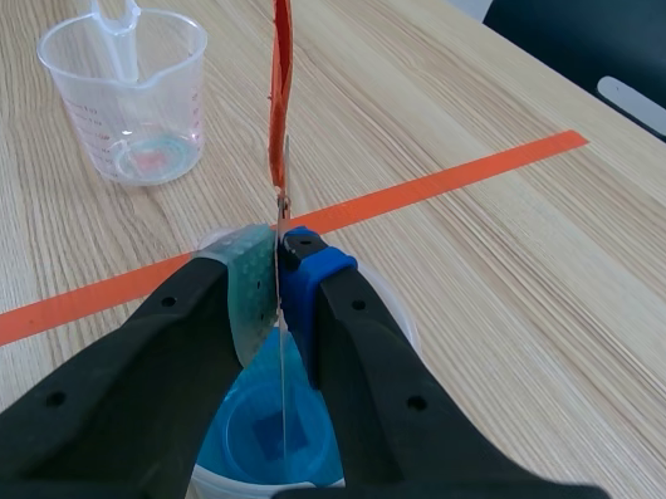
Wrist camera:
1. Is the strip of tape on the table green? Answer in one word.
No
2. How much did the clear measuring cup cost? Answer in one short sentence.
I can't tell the cup's price from the photo.
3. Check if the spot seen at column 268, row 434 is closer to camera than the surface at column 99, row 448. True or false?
false
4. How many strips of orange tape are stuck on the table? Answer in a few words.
Just one strip
